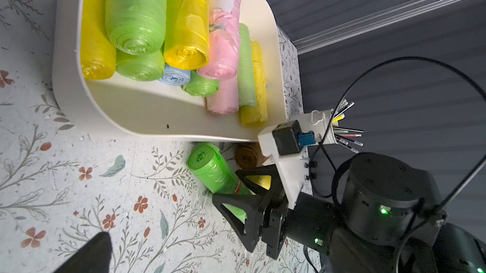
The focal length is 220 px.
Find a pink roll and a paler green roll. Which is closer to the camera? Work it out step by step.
Pink roll: at (223, 102), depth ≈ 32.9 cm
Paler green roll: at (200, 87), depth ≈ 29.5 cm
Compare the depths: 29.5 < 32.9
Closer: paler green roll
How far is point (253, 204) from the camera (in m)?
0.25
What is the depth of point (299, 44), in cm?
85.6
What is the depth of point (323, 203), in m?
0.26
